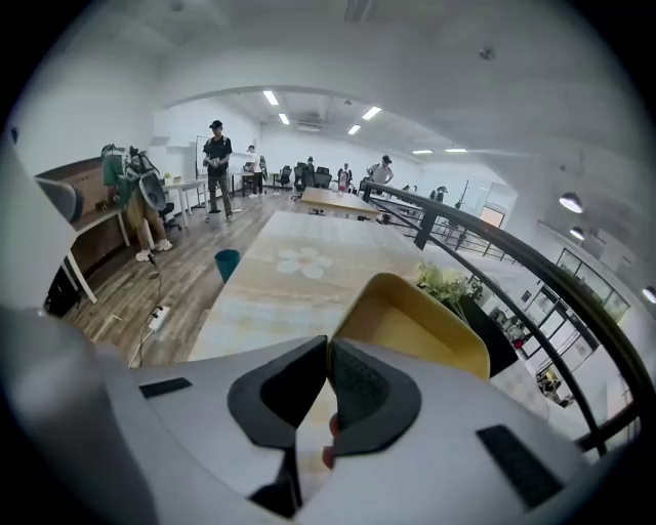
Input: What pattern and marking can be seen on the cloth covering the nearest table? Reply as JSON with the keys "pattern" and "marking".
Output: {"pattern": "checked", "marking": "white flower"}
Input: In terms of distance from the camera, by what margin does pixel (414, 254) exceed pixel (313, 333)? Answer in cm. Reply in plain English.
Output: by 41.0cm
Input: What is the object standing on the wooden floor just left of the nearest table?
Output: It is a teal bin.
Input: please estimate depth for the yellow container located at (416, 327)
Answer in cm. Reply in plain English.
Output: Depth: 14.4cm.
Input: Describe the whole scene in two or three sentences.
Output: A gripper with dark fingertips is held over a table with a light cloth, where a yellow tray sits beside some greenery. Behind it is a bright, white-walled room with a wooden floor, desks, office chairs and several people. A dark railing runs along the right side, overlooking a lower area with windows.
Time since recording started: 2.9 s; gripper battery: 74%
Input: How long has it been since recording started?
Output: It has been 2.9 s since recording started.
